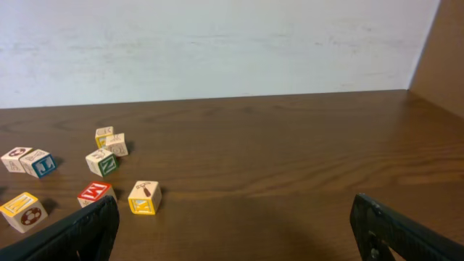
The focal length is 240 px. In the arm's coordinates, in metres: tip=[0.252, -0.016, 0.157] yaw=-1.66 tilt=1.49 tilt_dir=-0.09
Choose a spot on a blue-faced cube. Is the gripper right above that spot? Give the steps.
Blue-faced cube: pixel (38, 162)
Going straight down, the gripper lands: below the image
Offset right in the image ≈ -0.297 m
Offset up in the image ≈ 0.217 m
Image right, in the arm's axes = (cos(yaw), sin(yaw)) = (cos(-1.66), sin(-1.66)) = (-0.089, -0.996)
Image up, in the arm's axes = (-sin(yaw), cos(yaw)) = (0.996, -0.089)
Move = offset right · image right + offset up · image up = -0.297 · (-0.089, -0.996) + 0.217 · (0.996, -0.089) = (0.243, 0.276) m
New position = tip + move = (0.252, -0.016) + (0.243, 0.276) = (0.495, 0.260) m
Length of the move = √(0.243² + 0.276²) = 0.368 m
Lined up (within 0.02 m)? 0.368 ≥ 0.02, so no
